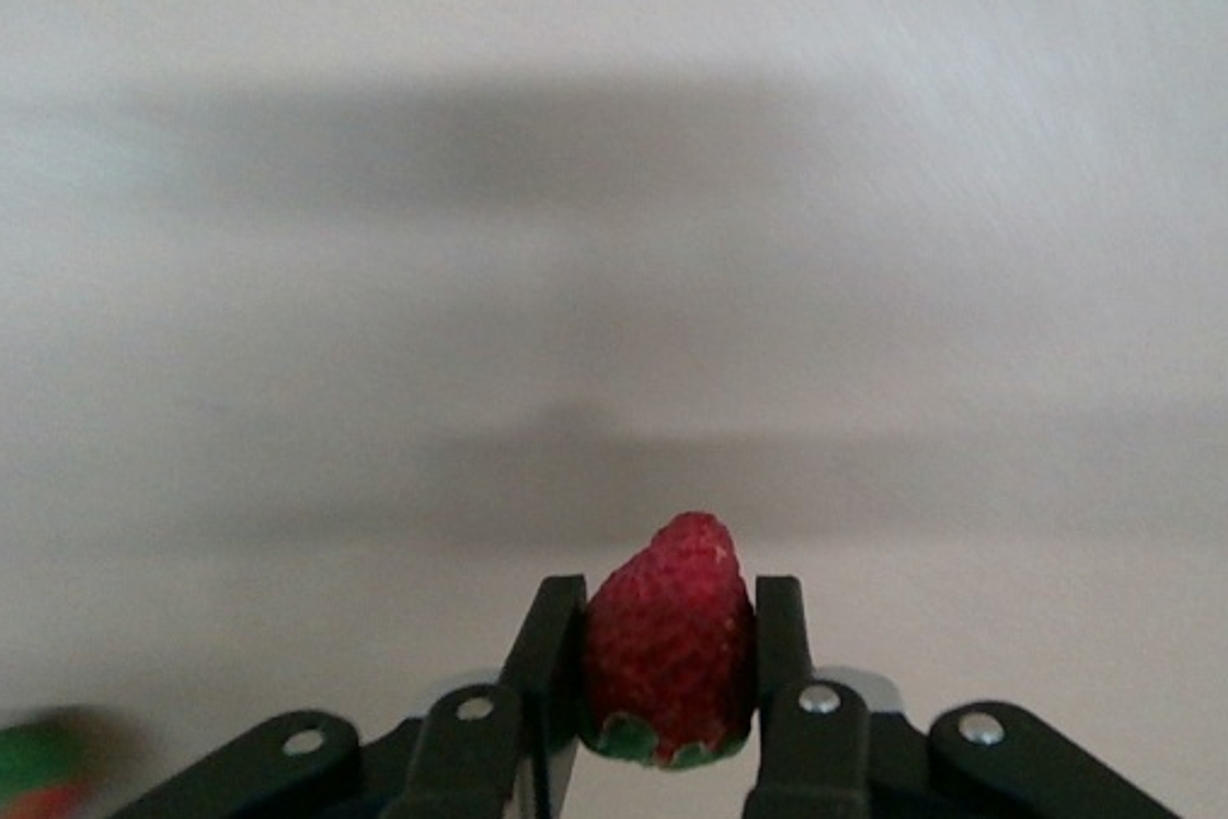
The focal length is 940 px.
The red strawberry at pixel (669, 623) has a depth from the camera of 6 inches.
